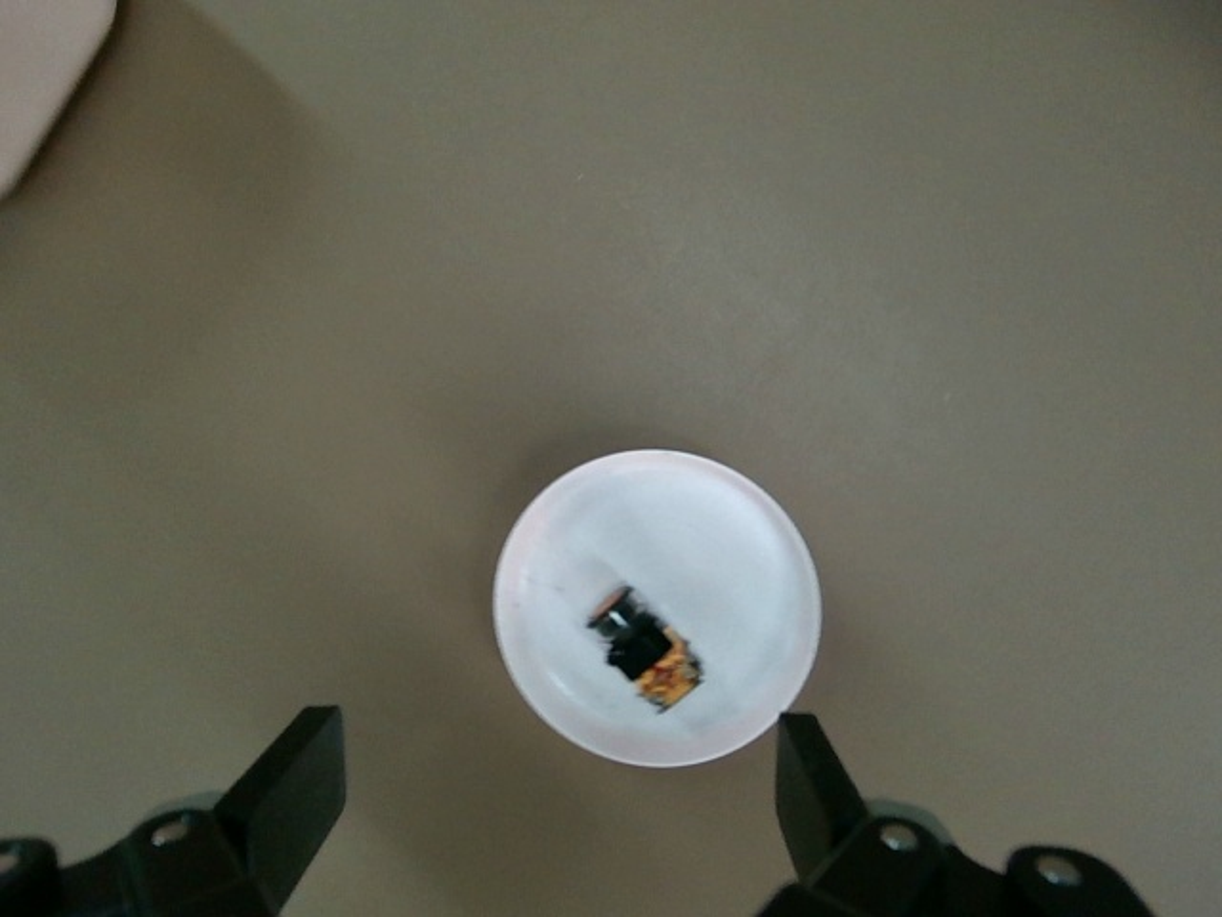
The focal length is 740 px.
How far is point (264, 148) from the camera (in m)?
0.441
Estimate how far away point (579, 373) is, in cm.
42.7
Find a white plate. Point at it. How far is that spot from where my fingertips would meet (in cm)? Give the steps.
Where the fingertips would meet: at (567, 730), depth: about 16.4 cm
White plate: at (669, 524), depth: about 42.0 cm
Ahead = object depth - fingertip depth = 42.0 - 16.4 = 25.6 cm
Right of the fingertips: about 4.1 cm
Down from the fingertips: about -2.4 cm
Total distance = sqrt(ahead^2 + right^2 + down^2) = sqrt(25.6^2 + 4.1^2 + (-2.4)^2) = 26.0 cm
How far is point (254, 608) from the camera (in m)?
0.471
